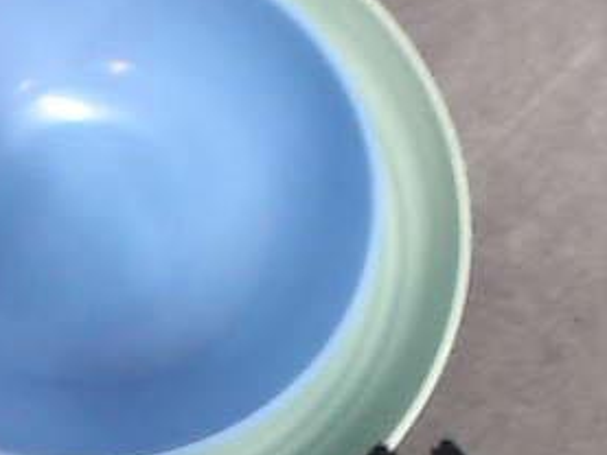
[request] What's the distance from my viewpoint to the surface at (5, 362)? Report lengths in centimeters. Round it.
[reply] Roughly 28cm from the viewpoint.
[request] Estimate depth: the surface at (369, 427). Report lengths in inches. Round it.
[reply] Approximately 12in.
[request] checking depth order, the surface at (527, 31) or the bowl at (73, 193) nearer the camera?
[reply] The bowl at (73, 193), I think.
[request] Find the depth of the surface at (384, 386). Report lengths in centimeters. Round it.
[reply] About 30cm from the camera.
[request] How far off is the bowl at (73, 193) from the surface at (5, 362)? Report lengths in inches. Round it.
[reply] They're about 2in apart.
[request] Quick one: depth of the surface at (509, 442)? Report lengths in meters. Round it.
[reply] The camera is 0.31m from the surface at (509, 442).
